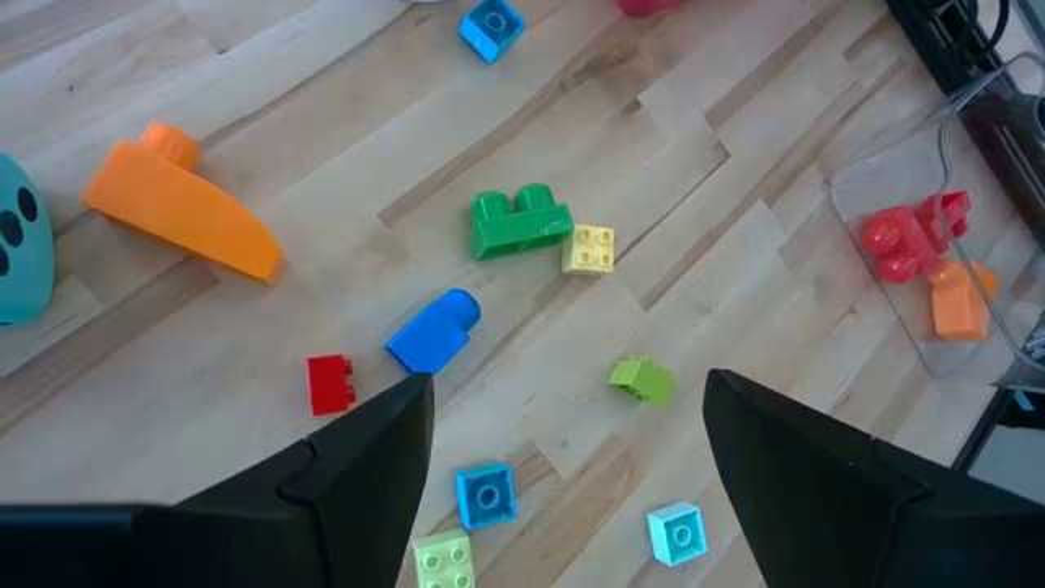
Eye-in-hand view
Compare the depth of the teal die at <26, 237> and the green brick at <640, 376>. Which is farther?
Answer:
The green brick is farther.
What gripper opening do I need for the blue brick at <487, 507>?
Answer:
It measures about 0.04 m.
Compute the depth of the blue brick at <487, 507> in camera coordinates.
Answer:
That's 0.32 m.
